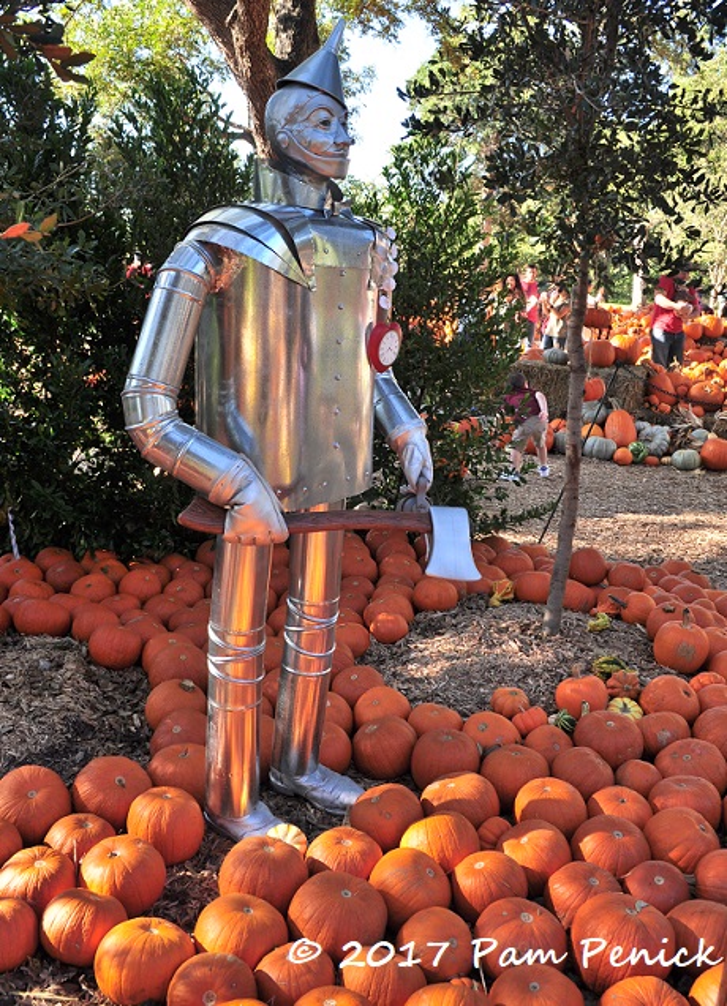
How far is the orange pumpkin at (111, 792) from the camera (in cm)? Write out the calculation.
Opposite edges: (129, 758), (91, 814)
Real size ≈ 19.8 cm
Size in the image = √((129 − 91)² + (814 − 758)²) = 68 px
Focal length ≈ 970 px
Distance from the camera = focal length × real size ÷ size in the image = 970 × 19.8 ÷ 68 = 282.4 cm
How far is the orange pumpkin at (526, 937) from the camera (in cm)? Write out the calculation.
Opposite edges: (475, 937), (567, 937)
Real size ≈ 22.1 cm
Size in the image = 567 − 475 = 92 px
Distance from the camera = focal length × real size ÷ size in the image = 970 × 22.1 ÷ 92 = 233.0 cm
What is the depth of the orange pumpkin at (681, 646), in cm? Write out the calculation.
Opposite edges: (664, 623), (697, 671)
Real size ≈ 24.6 cm
Size in the image = √((697 − 664)² + (671 − 623)²) = 58 px
Distance from the camera = focal length × real size ÷ size in the image = 970 × 24.6 ÷ 58 = 411.4 cm
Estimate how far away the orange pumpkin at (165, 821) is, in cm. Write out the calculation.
Opposite edges: (125, 826), (205, 826)
Real size ≈ 22.2 cm
Size in the image = 205 − 125 = 80 px
Distance from the camera = focal length × real size ÷ size in the image = 970 × 22.2 ÷ 80 = 269.2 cm
